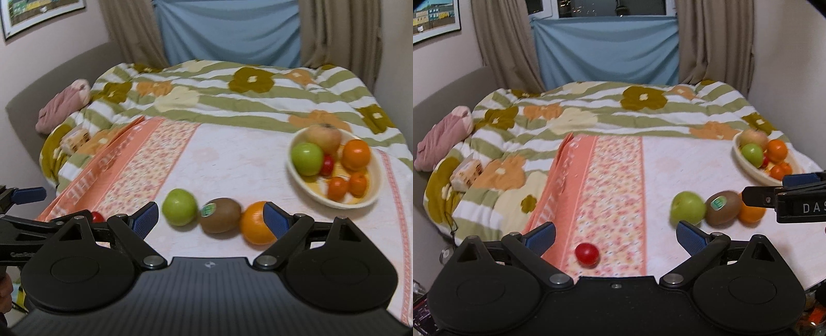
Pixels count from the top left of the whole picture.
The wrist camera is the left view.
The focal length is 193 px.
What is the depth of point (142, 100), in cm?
101.8
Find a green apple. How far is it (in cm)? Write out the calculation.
Location: (180, 211)
Edge pixels: (170, 191), (189, 223)
Apparent size = √((189 − 170)² + (223 − 191)²) = 37 px
Real size ≈ 5.3 cm
Distance = focal length × real size / apparent size = 193 × 5.3 / 37 = 27.6 cm
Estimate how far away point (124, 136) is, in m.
0.44
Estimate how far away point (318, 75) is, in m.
1.01
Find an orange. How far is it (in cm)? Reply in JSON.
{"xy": [255, 223], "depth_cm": 22.3}
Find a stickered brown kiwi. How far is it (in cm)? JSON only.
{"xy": [221, 215], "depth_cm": 23.7}
